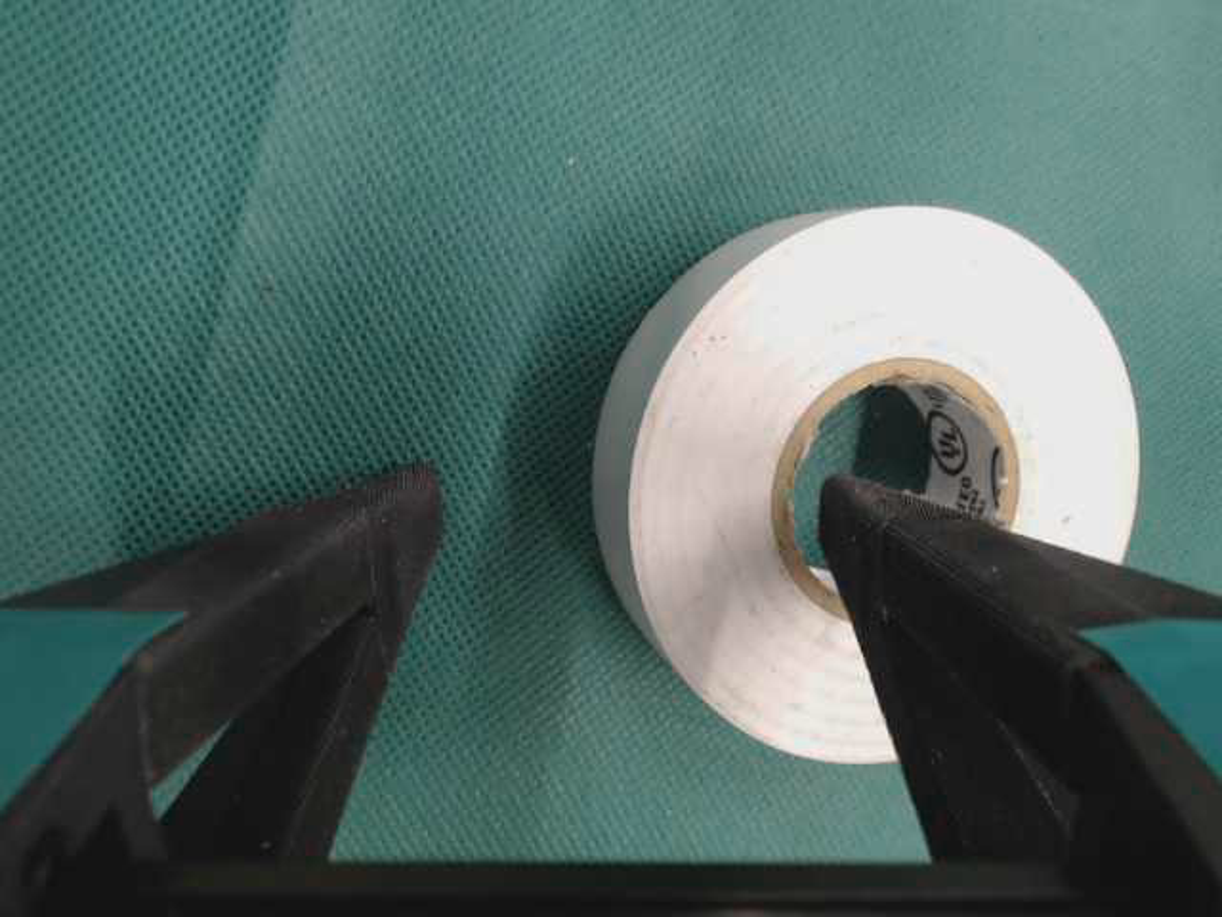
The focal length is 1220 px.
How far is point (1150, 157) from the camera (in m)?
0.184
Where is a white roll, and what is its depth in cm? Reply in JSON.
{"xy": [726, 440], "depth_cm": 15.1}
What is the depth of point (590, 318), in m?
0.163
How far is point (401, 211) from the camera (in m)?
0.153
